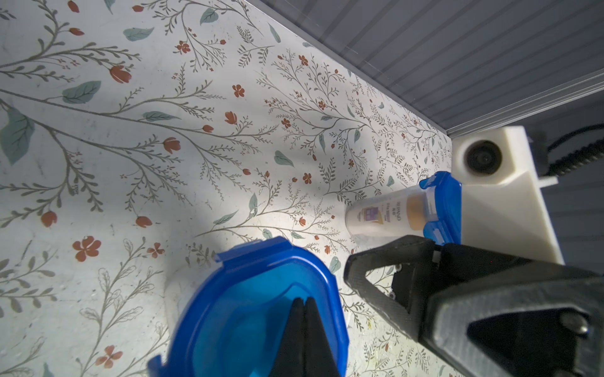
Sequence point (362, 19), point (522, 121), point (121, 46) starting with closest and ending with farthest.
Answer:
point (121, 46) → point (362, 19) → point (522, 121)

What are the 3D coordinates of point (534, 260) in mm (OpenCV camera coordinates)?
(115, 33, 103)

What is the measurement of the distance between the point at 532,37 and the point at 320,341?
0.653 meters

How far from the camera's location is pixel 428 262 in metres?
0.145

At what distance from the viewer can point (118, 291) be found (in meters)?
0.170

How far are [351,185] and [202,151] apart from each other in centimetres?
23.7

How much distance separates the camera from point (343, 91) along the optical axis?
1.322 ft

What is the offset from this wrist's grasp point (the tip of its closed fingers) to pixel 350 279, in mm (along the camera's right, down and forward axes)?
(29, -2, 26)

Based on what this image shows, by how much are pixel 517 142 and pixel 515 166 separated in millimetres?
12

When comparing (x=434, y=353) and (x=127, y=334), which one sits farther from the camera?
(x=127, y=334)

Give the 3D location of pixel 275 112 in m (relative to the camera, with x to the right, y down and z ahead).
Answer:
(-0.035, -0.101, 0.299)

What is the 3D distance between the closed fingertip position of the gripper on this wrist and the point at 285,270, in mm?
17

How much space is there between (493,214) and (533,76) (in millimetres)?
643

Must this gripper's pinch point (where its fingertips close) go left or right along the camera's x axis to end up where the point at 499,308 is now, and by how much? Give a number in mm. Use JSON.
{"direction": "right", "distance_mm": 68}

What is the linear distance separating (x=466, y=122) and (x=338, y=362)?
2.731 ft

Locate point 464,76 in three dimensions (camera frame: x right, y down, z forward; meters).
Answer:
(0.394, -0.253, 0.509)

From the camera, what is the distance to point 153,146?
204mm

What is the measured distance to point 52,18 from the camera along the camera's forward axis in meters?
0.180

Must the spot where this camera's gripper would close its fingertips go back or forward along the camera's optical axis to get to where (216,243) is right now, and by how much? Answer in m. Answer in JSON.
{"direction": "forward", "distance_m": 0.124}

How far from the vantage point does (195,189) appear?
0.715 ft

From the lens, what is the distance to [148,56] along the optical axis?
0.713 ft

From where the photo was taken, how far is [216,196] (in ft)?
0.751

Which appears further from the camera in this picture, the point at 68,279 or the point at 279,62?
the point at 279,62

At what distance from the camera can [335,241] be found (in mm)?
315

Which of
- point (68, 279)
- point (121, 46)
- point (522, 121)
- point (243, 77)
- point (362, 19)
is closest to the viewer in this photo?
point (68, 279)

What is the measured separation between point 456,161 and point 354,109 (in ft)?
1.004

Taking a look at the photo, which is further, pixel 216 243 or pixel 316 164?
pixel 316 164
